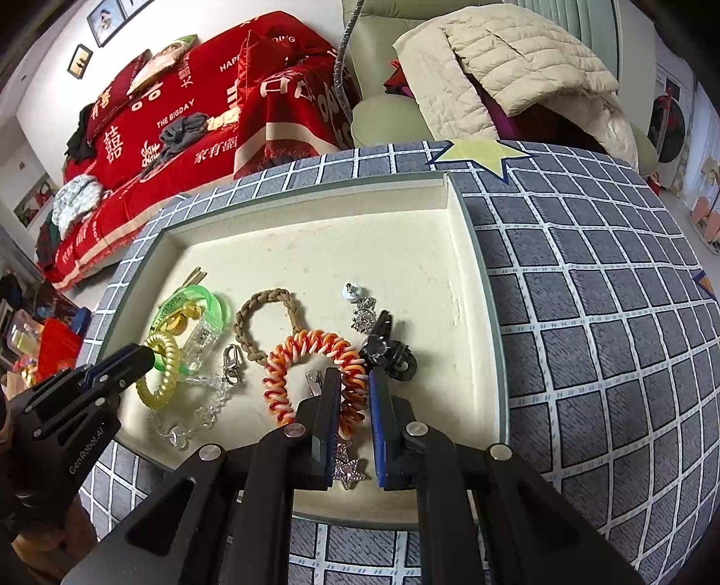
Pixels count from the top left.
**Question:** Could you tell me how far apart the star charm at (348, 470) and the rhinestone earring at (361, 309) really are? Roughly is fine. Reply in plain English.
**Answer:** Between the star charm at (348, 470) and the rhinestone earring at (361, 309), the distance is 9 cm.

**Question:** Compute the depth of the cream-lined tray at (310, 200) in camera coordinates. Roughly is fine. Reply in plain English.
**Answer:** The cream-lined tray at (310, 200) is at a depth of 21 cm.

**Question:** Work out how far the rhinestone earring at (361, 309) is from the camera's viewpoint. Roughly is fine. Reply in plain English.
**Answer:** From where the picture was taken, the rhinestone earring at (361, 309) is about 17 cm away.

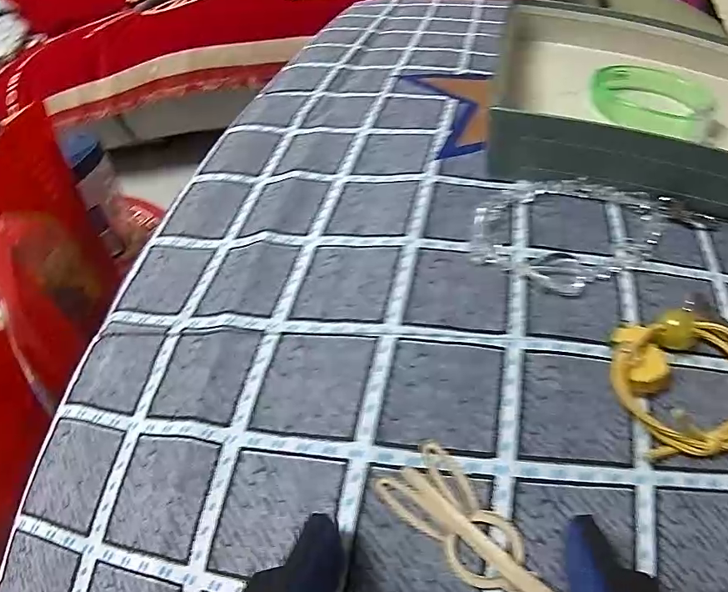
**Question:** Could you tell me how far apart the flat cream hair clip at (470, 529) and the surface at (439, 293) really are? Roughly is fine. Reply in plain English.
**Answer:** Between the flat cream hair clip at (470, 529) and the surface at (439, 293), the distance is 8 cm.

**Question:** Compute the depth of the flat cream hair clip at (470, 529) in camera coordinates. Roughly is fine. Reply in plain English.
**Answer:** The flat cream hair clip at (470, 529) is at a depth of 12 cm.

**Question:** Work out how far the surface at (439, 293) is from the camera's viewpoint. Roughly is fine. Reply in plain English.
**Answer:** From where the picture was taken, the surface at (439, 293) is about 18 cm away.

